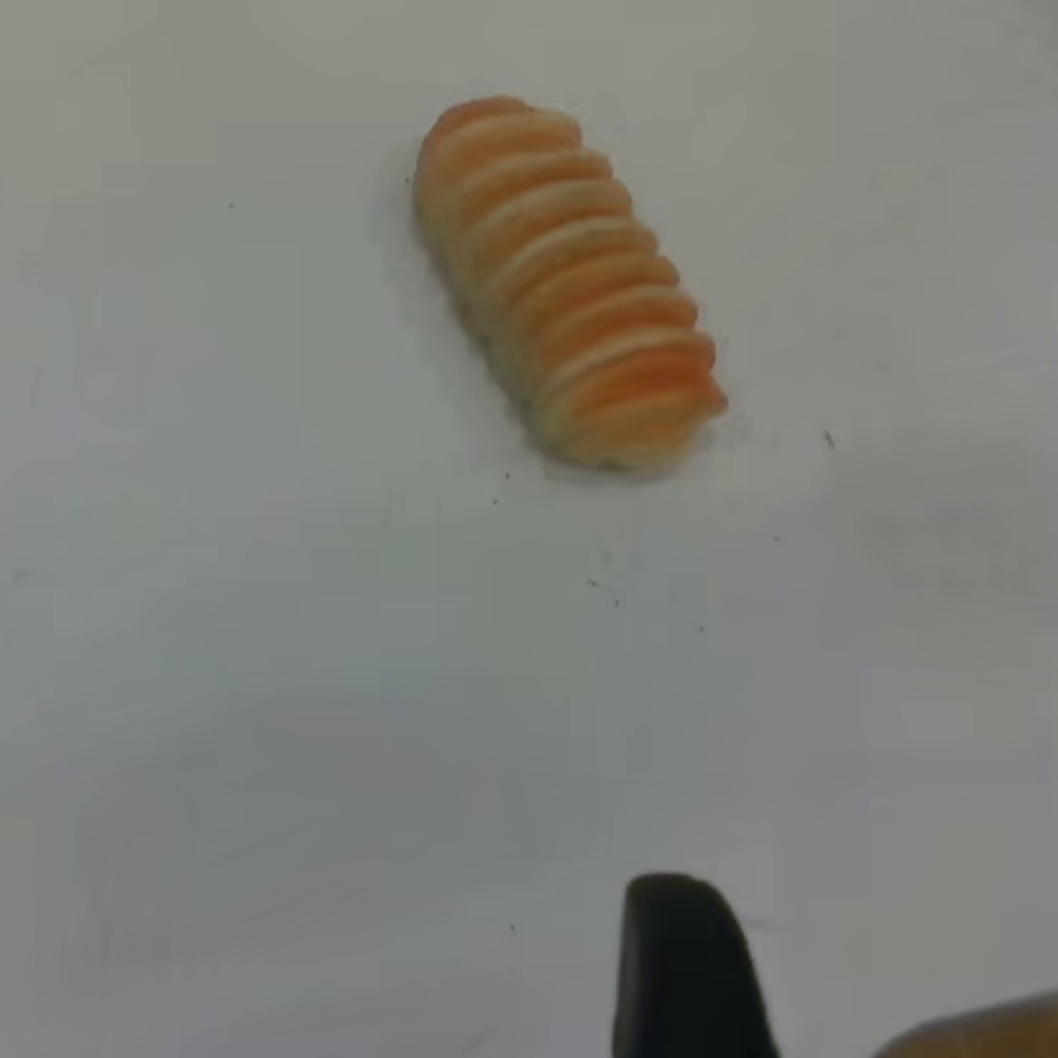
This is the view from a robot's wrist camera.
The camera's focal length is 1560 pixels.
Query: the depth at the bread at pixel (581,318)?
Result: The camera is 475 mm from the bread at pixel (581,318).
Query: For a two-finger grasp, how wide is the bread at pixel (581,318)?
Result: I'd say 63 mm.
